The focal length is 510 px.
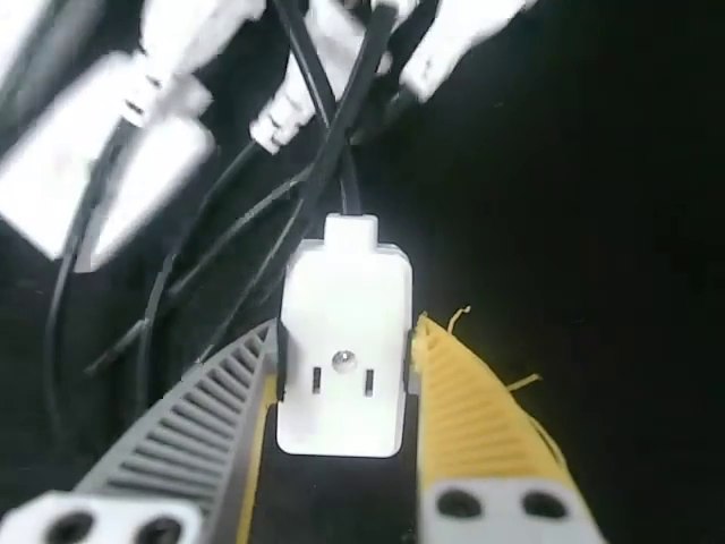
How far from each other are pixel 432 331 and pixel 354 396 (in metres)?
0.03

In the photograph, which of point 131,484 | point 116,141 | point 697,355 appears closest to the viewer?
point 131,484

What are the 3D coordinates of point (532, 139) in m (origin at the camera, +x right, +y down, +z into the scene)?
(0.054, -0.036, 0.151)

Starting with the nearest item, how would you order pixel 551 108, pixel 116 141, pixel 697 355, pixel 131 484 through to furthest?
pixel 131 484, pixel 116 141, pixel 551 108, pixel 697 355

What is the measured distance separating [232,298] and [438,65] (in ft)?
0.29

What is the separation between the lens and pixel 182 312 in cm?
16.2

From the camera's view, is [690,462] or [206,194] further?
[690,462]

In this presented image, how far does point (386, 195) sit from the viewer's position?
0.15m

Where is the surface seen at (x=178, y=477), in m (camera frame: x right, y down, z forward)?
(-0.027, 0.033, 0.081)

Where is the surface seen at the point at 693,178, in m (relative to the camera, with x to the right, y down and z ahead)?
(0.104, -0.026, 0.156)

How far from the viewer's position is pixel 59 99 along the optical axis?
0.13 m

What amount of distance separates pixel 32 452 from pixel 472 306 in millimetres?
153

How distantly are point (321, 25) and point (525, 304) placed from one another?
103mm

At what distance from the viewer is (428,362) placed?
117 millimetres

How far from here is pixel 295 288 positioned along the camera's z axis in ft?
0.41

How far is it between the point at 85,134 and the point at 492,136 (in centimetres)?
10.8

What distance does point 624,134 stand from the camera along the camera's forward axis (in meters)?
0.15

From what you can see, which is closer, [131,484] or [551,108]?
[131,484]

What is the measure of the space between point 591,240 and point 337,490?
4.72 inches

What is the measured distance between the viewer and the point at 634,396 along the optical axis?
17.6 cm

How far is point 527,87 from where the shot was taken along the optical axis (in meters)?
0.15

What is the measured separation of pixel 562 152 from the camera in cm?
15.3
